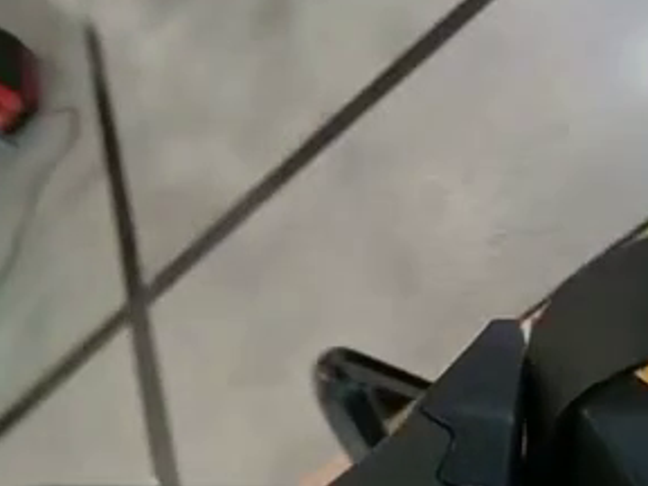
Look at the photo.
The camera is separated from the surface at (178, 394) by 1.7 metres.
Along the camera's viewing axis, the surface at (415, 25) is 1.7 metres out.
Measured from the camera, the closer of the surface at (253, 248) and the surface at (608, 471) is the surface at (608, 471).
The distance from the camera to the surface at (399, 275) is 1.4 metres.
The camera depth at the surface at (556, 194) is 1.3 metres.
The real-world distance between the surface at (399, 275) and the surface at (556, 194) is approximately 0.4 metres.
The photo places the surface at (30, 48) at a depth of 3.2 metres.
